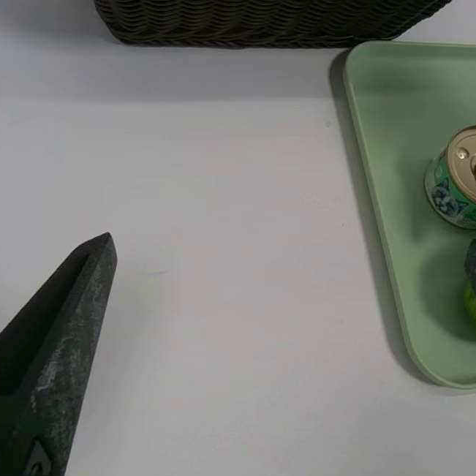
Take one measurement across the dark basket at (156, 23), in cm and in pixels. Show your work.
Actual span ≈ 22.6 cm
Edges: (107, 23), (415, 23)
Span in the image = 415 − 107 = 308 px
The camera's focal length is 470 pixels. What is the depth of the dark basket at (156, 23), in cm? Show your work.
Distance from the camera = focal length × actual span ÷ span in the image = 470 × 22.6 ÷ 308 = 34.5 cm
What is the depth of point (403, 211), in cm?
33.1
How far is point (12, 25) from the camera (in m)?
0.331
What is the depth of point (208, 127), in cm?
33.0
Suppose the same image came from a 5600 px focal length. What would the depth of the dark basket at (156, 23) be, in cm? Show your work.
Distance from the camera = focal length × actual span ÷ span in the image = 5600 × 22.6 ÷ 308 = 410.9 cm
